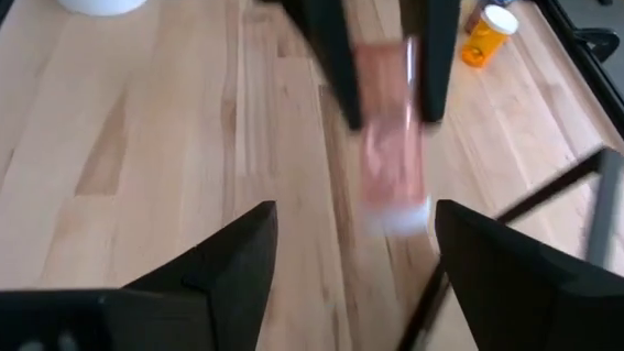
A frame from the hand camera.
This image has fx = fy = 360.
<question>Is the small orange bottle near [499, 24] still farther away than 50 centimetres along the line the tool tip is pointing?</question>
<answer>No</answer>
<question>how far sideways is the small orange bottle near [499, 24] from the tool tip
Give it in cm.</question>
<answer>19.2 centimetres to the right</answer>
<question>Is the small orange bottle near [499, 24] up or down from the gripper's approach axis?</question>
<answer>Up</answer>
